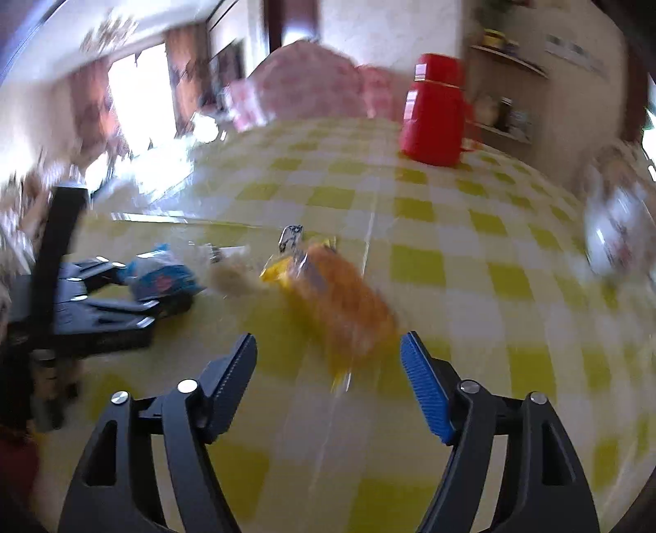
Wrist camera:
closer: the spot at x=527, y=287 or the spot at x=254, y=467	The spot at x=254, y=467
sensor-to-spot at x=358, y=404 distance	15.1 cm
the spot at x=304, y=397 z-depth	15.4 cm
depth to the spot at x=430, y=320	19.6 cm
sensor-to-spot at x=518, y=259 distance	24.8 cm
